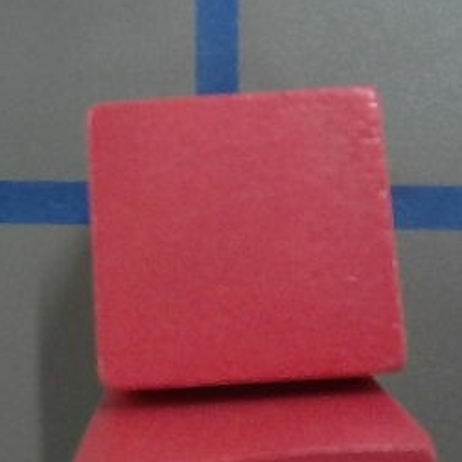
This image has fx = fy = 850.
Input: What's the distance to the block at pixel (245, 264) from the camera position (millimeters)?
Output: Maybe 144 mm.
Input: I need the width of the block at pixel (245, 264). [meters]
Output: 0.051 m or so.
